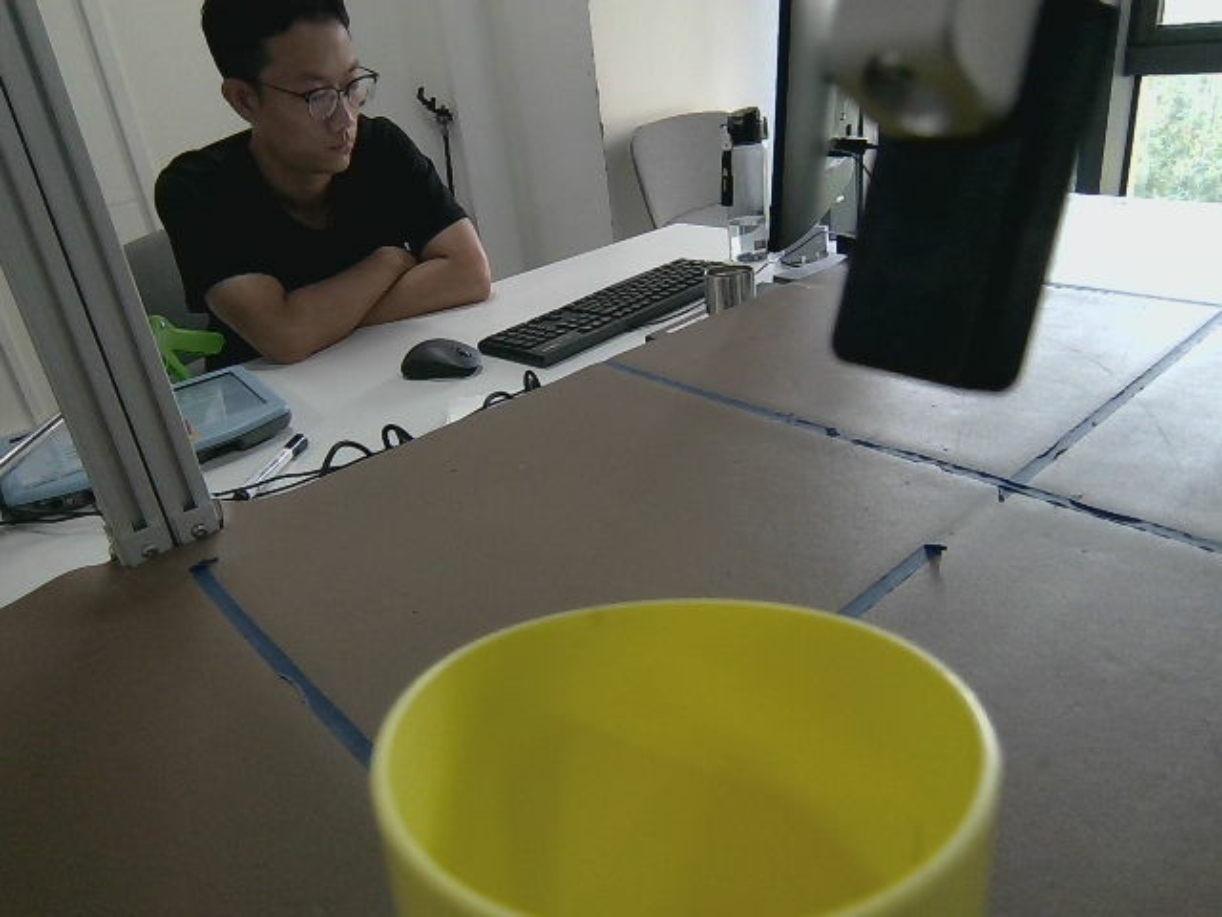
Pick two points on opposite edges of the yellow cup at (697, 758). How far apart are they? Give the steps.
True span: about 7.7 cm
Edge pixels: (375, 758), (999, 758)
Span in the image = 999 - 375 = 624 px
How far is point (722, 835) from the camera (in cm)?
14.2
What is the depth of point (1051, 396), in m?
0.66
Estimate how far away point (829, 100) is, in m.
1.04
